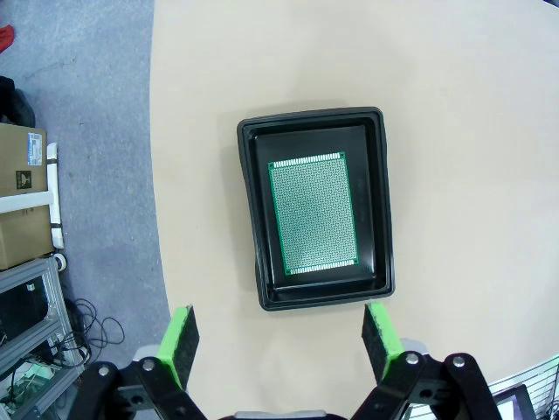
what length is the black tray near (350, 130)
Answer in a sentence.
I make the black tray near (350, 130) about 19.2cm.
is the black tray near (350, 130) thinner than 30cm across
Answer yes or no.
yes
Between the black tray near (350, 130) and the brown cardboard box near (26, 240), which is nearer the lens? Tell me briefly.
The black tray, I think.
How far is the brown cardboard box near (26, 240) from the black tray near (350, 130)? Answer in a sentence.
It's about 134.8cm.
